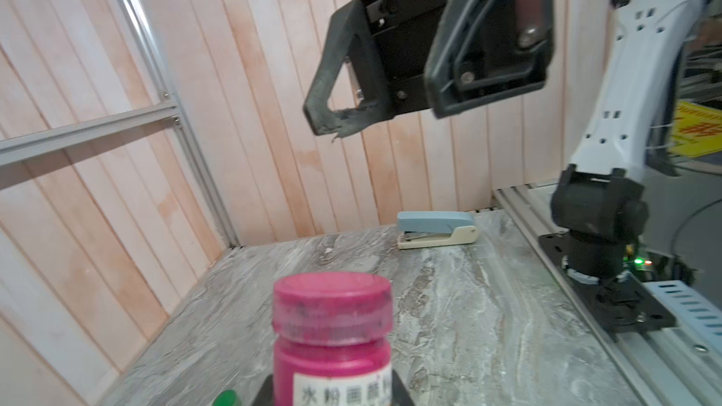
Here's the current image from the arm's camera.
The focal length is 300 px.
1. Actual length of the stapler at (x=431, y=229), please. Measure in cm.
13.9
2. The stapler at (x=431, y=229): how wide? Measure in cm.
6.3
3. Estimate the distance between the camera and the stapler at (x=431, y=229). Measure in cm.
55.5
